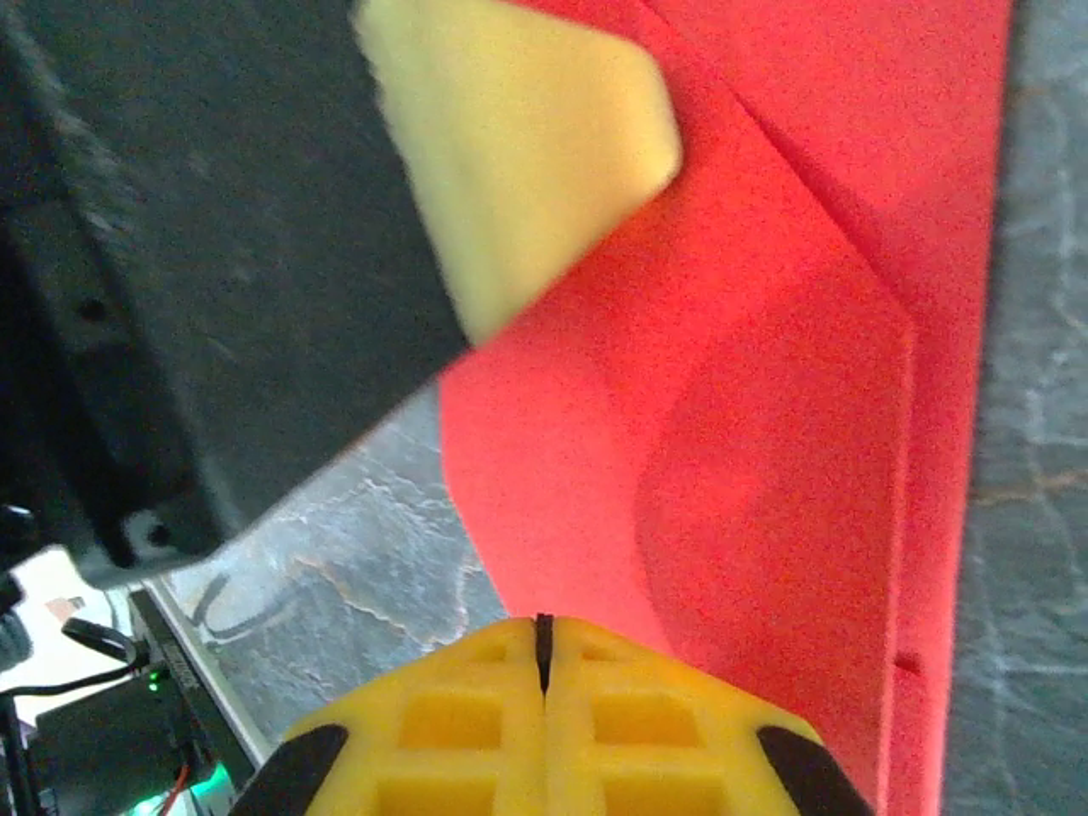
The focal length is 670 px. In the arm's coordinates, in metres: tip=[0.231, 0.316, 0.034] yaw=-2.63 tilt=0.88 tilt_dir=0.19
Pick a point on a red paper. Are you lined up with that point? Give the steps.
Red paper: pixel (697, 458)
Going straight down, the gripper lands at: (636, 610)
Offset right in the image ≈ 0.011 m
Offset up in the image ≈ 0.027 m
Image right, in the arm's axes = (cos(yaw), sin(yaw)) = (cos(-2.63), sin(-2.63)) = (-0.872, -0.490)
Image up, in the arm's axes = (-sin(yaw), cos(yaw)) = (0.490, -0.872)
Move = offset right × image right + offset up × image up = 0.011 × (-0.872, -0.490) + 0.027 × (0.490, -0.872) = (0.004, -0.029) m
Target = tip + move = (0.231, 0.316) + (0.004, -0.029) = (0.235, 0.287) m
Length of the move = √(0.004² + (-0.029)²) = 0.029 m
Lined up (within 0.02 m)? 0.029 ≥ 0.02, so no
